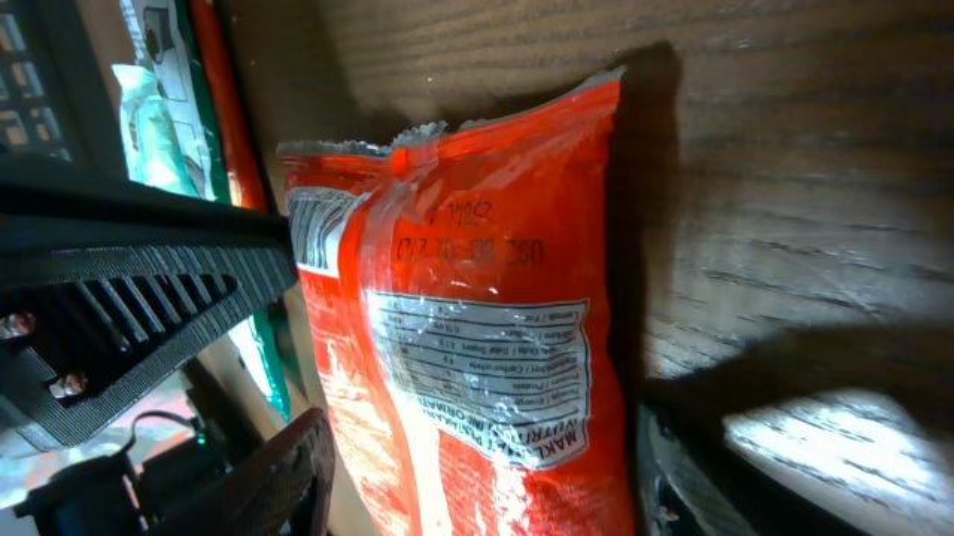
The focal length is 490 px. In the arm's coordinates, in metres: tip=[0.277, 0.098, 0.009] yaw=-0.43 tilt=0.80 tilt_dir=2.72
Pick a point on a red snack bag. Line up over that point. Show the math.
Red snack bag: at (449, 222)
Spot straight below the gripper: (471, 443)
Offset right in the image ≈ -0.006 m
Offset up in the image ≈ 0.044 m
Image right, in the arm's axes = (cos(yaw), sin(yaw)) = (cos(-0.43), sin(-0.43)) = (0.909, -0.417)
Image up, in the arm's axes = (-sin(yaw), cos(yaw)) = (0.417, 0.909)
Move = offset right * image right + offset up * image up = -0.006 * (0.909, -0.417) + 0.044 * (0.417, 0.909) = (0.013, 0.042) m
New position = tip + move = (0.277, 0.098) + (0.013, 0.042) = (0.290, 0.140) m
Length of the move = sqrt(0.013^2 + 0.042^2) = 0.044 m
Lined up to begin with (within 0.02 m)? 0.044 >= 0.02, so no
